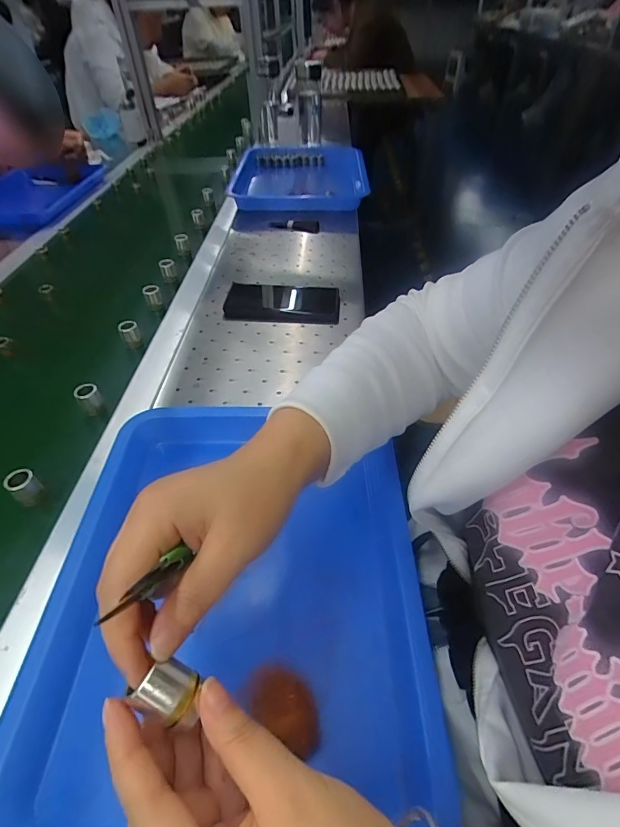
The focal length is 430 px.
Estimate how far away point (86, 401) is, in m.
0.461
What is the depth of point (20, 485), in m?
0.380
